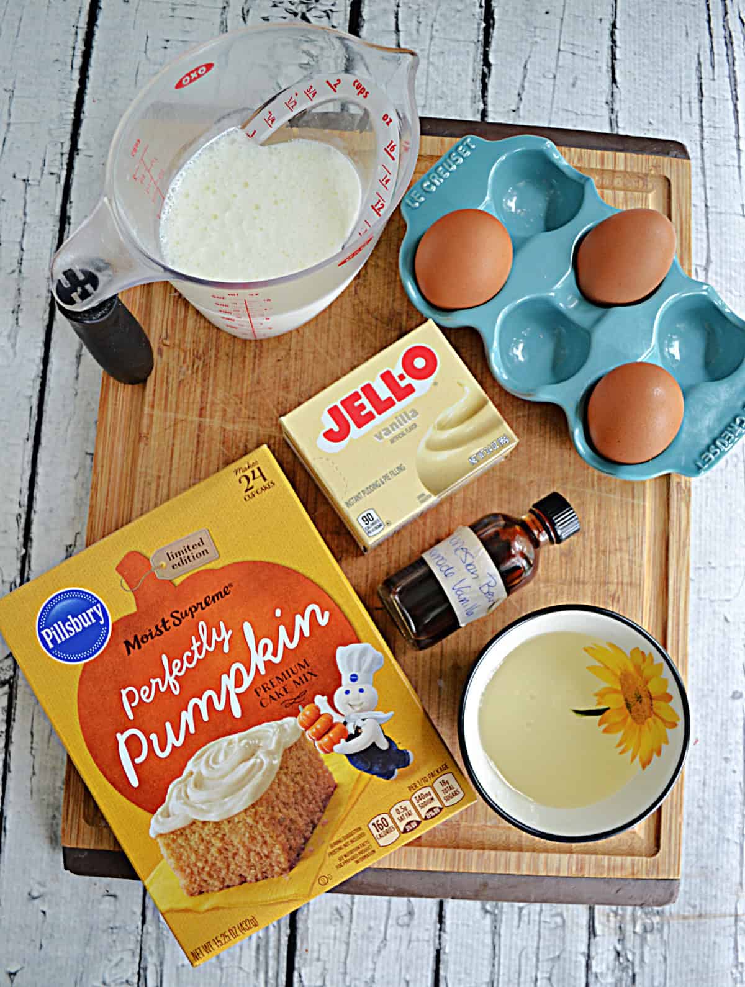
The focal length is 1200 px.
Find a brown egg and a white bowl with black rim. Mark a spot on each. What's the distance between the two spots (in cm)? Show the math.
Brown egg: at (634, 413), depth ≈ 55.5 cm
White bowl with black rim: at (623, 797), depth ≈ 54.3 cm
Difference across the image ≈ 17.5 cm
Depth difference = 55.5 - 54.3 = 1.2 cm
Total distance = sqrt(difference across the image^2 + depth difference^2) = sqrt(17.5^2 + 1.2^2) = 17.5 cm
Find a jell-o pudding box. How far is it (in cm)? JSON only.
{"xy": [398, 434], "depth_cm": 55.9}
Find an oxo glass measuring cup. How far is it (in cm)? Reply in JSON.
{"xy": [267, 115], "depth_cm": 56.0}
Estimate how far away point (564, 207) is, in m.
0.595
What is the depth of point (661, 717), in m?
0.542
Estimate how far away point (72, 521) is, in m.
0.679
